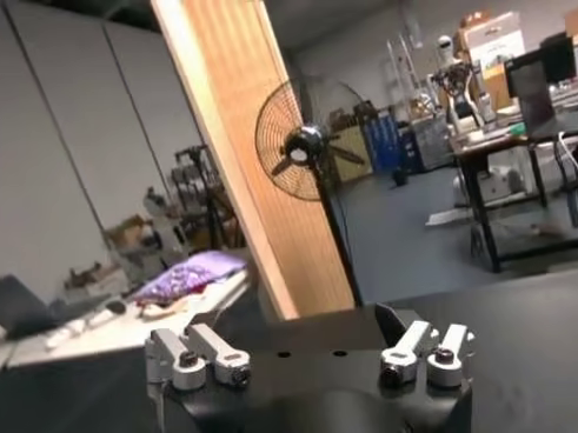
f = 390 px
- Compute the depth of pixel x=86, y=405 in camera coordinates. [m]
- 0.703 m
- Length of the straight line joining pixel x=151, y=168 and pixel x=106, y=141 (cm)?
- 65.1 cm
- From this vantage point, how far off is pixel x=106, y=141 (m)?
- 4.405 m
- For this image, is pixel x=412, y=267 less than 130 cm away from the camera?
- no
